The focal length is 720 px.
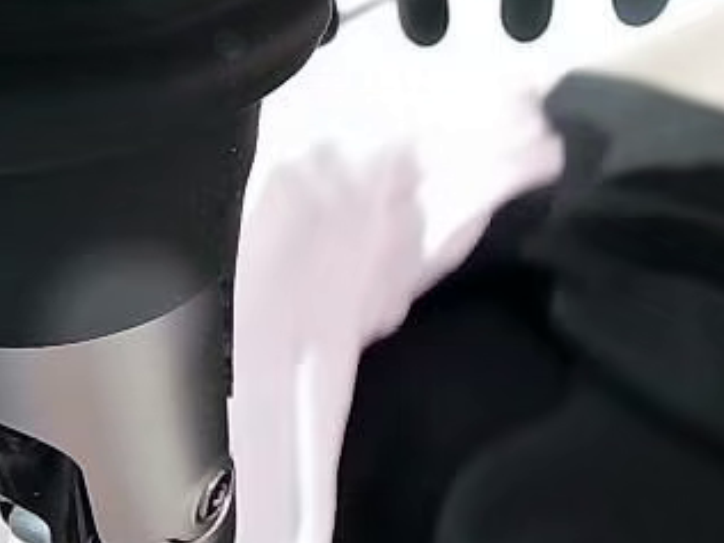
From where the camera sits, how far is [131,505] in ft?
0.267

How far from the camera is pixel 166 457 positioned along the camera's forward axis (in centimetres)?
8.1

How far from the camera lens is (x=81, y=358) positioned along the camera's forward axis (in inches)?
2.73

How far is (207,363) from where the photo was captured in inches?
3.11

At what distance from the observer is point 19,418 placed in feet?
0.241

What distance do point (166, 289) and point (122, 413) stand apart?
0.57 inches

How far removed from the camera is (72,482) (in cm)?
7.8

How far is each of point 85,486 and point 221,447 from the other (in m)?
0.016

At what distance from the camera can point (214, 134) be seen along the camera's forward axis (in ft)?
0.208

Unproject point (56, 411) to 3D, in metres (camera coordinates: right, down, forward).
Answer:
(-0.029, 0.013, 0.072)

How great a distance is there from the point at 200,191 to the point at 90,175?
0.010m

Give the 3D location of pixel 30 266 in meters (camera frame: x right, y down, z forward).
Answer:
(-0.027, -0.001, 0.063)

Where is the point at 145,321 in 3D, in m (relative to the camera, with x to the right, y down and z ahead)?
(-0.020, 0.005, 0.070)

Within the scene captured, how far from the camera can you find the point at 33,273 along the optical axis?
2.47 inches

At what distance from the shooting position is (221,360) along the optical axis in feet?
0.268

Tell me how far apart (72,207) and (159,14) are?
0.017 m

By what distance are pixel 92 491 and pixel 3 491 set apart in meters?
0.010

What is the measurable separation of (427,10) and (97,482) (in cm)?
12.7
